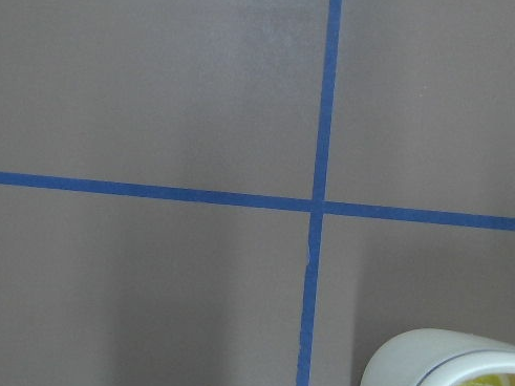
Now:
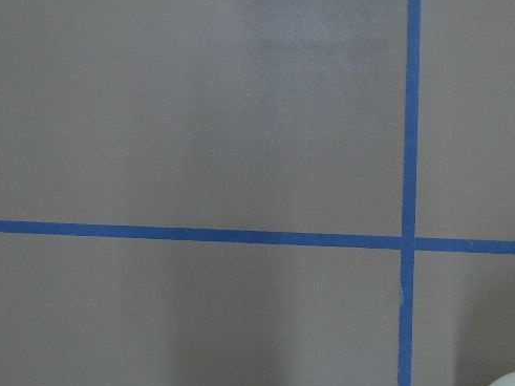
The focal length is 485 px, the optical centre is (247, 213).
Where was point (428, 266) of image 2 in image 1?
[334, 229]
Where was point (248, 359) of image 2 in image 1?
[156, 312]
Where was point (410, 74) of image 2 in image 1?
[330, 46]
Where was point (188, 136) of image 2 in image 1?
[111, 91]
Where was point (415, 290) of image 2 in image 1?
[322, 251]
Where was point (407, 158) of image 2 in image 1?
[322, 125]
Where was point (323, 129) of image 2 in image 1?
[244, 92]
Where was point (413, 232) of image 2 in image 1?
[323, 196]
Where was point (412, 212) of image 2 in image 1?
[323, 177]
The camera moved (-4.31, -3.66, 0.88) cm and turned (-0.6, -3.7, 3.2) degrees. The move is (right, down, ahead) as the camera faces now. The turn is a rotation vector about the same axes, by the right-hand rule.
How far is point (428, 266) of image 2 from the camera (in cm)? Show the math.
Match in image 1: (334, 229)
Lens distortion: small
Without the rotation = (334, 229) rotated by (0.6, 3.7, -3.2) degrees = (367, 218)
Parallax in x = 367 - 428 = -61 px
Pixels from centre = 367 - 247 = 120 px
Depth = (focal length * move right - pixels from centre * move ahead) / parallax = (485 * (-4.31) - 120 * 0.88) / (-61) = (-2090.35 - 105.6) / (-61) = -2195.95 / (-61) = 36.0 cm
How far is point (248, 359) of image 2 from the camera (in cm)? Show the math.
Match in image 1: (156, 312)
Lens distortion: small
Without the rotation = (156, 312) rotated by (0.6, 3.7, -3.2) degrees = (194, 310)
Parallax in x = 194 - 248 = -54 px
Pixels from centre = 194 - 247 = -53 px
Depth = (focal length * move right - pixels from centre * move ahead) / parallax = (485 * (-4.31) - (-53) * 0.88) / (-54) = (-2090.35 - (-46.64)) / (-54) = -2043.71 / (-54) = 37.8 cm
